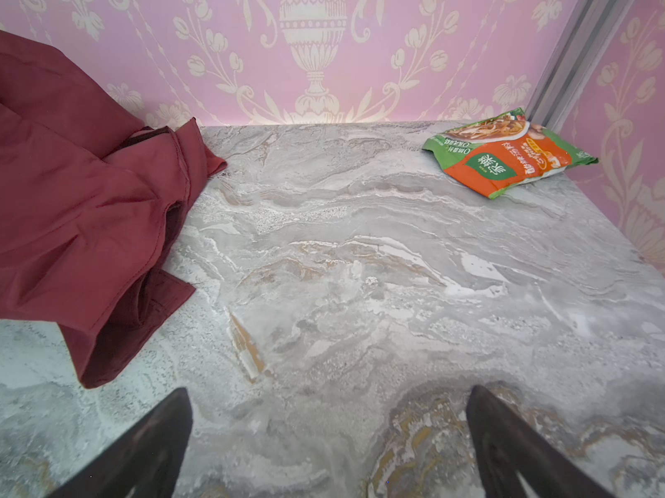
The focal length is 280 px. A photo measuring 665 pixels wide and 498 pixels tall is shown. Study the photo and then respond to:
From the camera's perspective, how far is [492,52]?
364 mm

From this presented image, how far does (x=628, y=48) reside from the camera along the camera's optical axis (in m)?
0.308

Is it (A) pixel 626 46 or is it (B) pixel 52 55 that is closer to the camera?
(B) pixel 52 55

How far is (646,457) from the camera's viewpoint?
0.151 meters

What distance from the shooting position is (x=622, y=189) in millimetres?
318

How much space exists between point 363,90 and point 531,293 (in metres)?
0.317

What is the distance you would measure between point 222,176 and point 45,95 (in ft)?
0.532

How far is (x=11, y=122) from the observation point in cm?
22.5

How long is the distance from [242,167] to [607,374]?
1.141 ft

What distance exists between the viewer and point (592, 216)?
0.877ft

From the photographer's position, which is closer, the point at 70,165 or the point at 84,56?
the point at 70,165

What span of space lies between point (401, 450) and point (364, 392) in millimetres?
32

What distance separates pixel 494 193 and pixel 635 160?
0.174m

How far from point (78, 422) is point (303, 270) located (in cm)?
15.9

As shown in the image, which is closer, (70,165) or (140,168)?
(70,165)

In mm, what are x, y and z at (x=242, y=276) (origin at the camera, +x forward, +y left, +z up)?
(224, 72, -20)

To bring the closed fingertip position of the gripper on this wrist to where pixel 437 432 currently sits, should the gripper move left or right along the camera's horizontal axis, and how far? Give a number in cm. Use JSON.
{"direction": "right", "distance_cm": 6.0}

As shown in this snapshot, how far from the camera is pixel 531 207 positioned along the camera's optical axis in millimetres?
276

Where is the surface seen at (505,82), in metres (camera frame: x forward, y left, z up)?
(0.390, -0.239, 0.217)

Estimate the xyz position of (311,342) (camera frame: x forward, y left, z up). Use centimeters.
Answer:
(18.9, 1.5, -5.8)

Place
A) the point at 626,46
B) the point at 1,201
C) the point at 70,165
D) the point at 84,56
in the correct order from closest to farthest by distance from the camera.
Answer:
the point at 1,201 < the point at 70,165 < the point at 626,46 < the point at 84,56

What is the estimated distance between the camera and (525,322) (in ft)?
0.652

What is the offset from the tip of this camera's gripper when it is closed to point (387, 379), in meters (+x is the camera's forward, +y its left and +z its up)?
(0.079, -0.037, -0.027)

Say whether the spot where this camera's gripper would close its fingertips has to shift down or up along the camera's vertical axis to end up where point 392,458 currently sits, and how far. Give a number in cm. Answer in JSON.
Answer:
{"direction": "down", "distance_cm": 5.4}

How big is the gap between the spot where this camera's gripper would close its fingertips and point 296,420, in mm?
79

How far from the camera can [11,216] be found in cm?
18.6

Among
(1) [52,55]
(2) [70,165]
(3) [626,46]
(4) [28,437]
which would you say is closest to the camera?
(4) [28,437]
